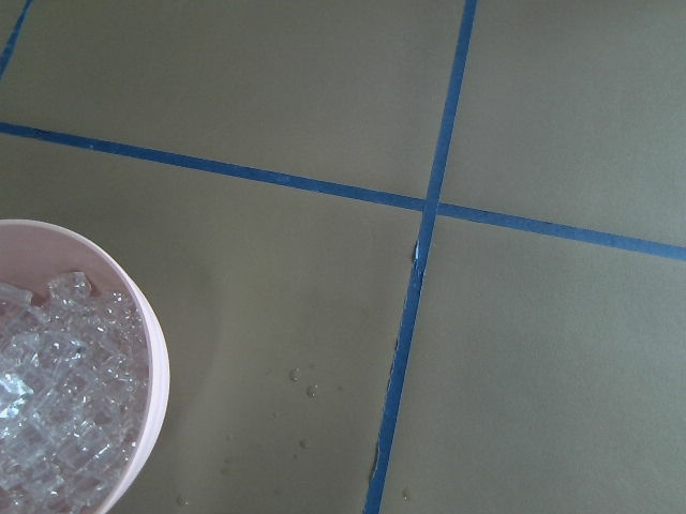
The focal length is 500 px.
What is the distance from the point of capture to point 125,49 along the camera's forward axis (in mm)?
444

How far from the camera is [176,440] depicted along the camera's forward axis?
1.166ft

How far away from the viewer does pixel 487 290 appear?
1.214 ft

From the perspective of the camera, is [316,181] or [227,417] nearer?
[227,417]

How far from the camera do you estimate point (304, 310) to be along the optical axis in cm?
37.4

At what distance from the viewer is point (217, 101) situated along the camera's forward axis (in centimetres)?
42.5

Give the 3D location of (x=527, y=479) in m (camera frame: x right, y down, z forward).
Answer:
(0.125, 0.152, 0.336)

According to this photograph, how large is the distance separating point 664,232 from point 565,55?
0.167 m

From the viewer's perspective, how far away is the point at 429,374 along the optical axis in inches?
14.06

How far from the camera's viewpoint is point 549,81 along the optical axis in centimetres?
41.1

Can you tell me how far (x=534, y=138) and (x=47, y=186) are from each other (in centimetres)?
40.3

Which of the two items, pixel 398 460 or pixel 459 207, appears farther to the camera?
pixel 459 207

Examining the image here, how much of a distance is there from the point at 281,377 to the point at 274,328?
3.6 centimetres

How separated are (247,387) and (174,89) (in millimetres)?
262

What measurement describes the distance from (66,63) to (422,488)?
1.516 feet

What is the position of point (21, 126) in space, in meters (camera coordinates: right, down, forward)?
(-0.281, -0.112, 0.430)

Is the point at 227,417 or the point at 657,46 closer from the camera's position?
the point at 227,417

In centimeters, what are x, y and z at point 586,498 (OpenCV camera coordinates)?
(16.3, 16.3, 33.1)

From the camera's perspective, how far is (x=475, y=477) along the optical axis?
0.338m

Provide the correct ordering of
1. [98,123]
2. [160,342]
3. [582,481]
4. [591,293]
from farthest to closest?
1. [98,123]
2. [591,293]
3. [582,481]
4. [160,342]

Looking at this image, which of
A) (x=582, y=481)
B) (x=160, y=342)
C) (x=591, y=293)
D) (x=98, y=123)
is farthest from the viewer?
(x=98, y=123)

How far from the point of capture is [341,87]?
16.57 inches

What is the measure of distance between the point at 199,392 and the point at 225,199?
0.151 metres
